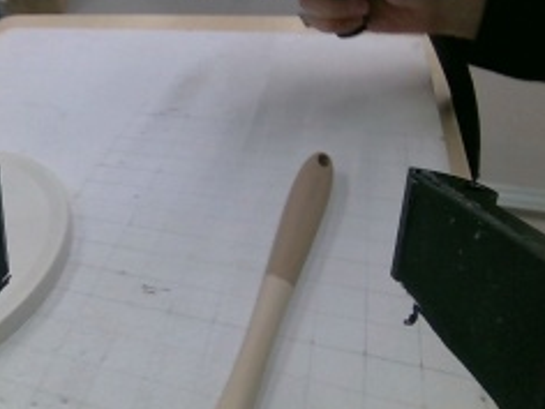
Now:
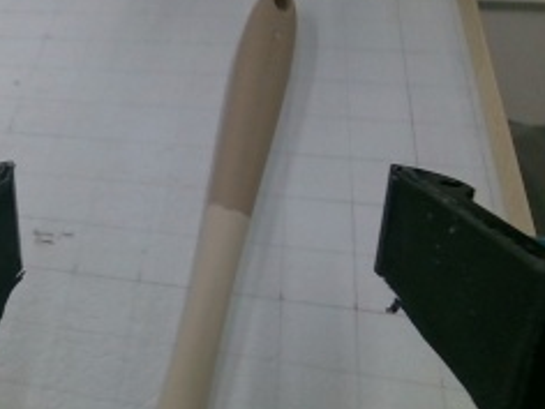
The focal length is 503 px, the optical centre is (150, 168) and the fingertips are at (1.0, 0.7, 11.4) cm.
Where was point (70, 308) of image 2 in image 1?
[165, 332]
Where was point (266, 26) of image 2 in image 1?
[312, 175]
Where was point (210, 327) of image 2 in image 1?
[261, 353]
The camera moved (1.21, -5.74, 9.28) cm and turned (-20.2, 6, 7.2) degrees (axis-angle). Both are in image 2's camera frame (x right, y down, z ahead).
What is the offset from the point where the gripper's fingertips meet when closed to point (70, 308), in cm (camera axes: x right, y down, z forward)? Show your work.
Match in image 1: (165, 332)
Lens distortion: small
With the camera's turn undone = (165, 332) rotated by (20.2, -6, -7.2) degrees = (121, 150)
Parallax in y = 150 - 308 = -158 px
Pixels from centre = 150 - 168 = -18 px
Depth = (focal length * move down - pixels from centre * move ahead) / parallax = (503 * (-5.74) - (-18) * 9.28) / (-158) = (-2887.22 - (-167.04)) / (-158) = -2720.18 / (-158) = 17.2 cm
Right of the camera = (x - centre x) * depth / focal length = (70 - 150) * 17.2 / 503 = -2.7 cm
Down from the camera = (y - centre y) * depth / focal length = (308 - 168) * 17.2 / 503 = 4.8 cm
From the fingertips = (right, down, depth) - fingertips = (-2.7, 4.8, 17.2) - (1.0, 0.7, 11.4) = (-3.7, 4.1, 5.8) cm
Is that point where the fingertips would close? no
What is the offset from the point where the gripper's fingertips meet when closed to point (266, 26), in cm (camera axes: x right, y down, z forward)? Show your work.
Match in image 1: (312, 175)
Lens distortion: small
With the camera's turn undone = (312, 175) rotated by (20.2, -6, -7.2) degrees = (252, -25)
Parallax in y = -25 - 26 = -51 px
Pixels from centre = -25 - 168 = -193 px
Depth = (focal length * move down - pixels from centre * move ahead) / parallax = (503 * (-5.74) - (-193) * 9.28) / (-51) = (-2887.22 - (-1791.04)) / (-51) = -1096.18 / (-51) = 21.5 cm
Right of the camera = (x - centre x) * depth / focal length = (266 - 150) * 21.5 / 503 = 5.0 cm
Down from the camera = (y - centre y) * depth / focal length = (26 - 168) * 21.5 / 503 = -6.1 cm
From the fingertips = (right, down, depth) - fingertips = (5.0, -6.1, 21.5) - (1.0, 0.7, 11.4) = (4.0, -6.8, 10.1) cm
Is that point where the fingertips would close? no
